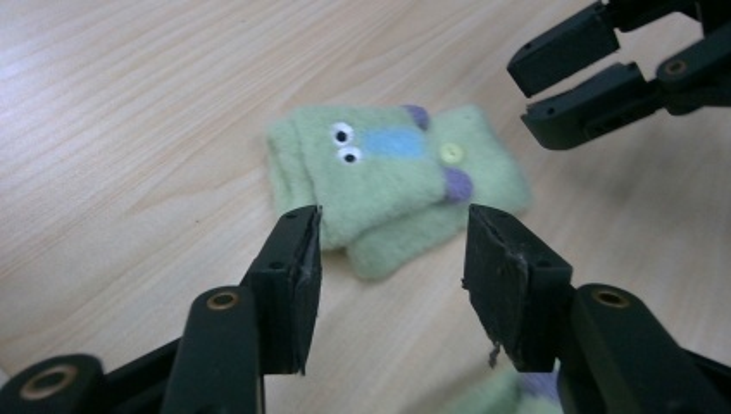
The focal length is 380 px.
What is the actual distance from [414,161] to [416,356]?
7.9cm

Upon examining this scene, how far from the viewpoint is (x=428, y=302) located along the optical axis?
0.510 ft

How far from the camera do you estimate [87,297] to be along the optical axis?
0.14m

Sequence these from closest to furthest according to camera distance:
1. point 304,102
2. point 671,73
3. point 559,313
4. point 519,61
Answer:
point 559,313
point 671,73
point 519,61
point 304,102

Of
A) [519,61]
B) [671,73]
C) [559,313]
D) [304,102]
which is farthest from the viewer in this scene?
[304,102]

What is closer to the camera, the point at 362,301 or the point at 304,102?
the point at 362,301

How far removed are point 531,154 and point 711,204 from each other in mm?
99

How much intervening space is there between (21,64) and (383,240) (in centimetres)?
20.1

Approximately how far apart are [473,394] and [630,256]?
4.20 inches

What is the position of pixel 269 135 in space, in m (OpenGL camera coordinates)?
(-0.042, 0.032, -0.165)

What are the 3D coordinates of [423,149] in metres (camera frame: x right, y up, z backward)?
(0.025, 0.026, -0.165)

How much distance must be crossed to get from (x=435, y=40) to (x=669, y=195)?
0.513 feet

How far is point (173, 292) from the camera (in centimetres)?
14.5

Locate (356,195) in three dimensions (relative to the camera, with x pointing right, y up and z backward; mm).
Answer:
(-4, 4, -143)

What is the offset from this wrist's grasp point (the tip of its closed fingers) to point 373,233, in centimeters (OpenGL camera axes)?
(-0.7, -0.3, -3.3)

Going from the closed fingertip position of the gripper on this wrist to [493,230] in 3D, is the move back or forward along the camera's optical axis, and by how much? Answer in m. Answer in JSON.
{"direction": "back", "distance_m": 0.034}

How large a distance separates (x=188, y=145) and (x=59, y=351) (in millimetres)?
95

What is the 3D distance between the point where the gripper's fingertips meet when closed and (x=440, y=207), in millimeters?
49

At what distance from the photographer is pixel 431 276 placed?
16.1cm

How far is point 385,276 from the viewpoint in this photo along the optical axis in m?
0.16

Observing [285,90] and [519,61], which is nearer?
[519,61]

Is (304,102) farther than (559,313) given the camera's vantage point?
Yes

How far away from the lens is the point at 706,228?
0.19m

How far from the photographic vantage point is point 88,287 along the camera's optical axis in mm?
142

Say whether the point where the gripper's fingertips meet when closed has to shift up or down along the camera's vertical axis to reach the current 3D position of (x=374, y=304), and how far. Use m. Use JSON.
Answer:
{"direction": "down", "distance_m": 0.032}

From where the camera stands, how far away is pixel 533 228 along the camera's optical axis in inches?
6.97

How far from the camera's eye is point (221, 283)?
0.15 meters
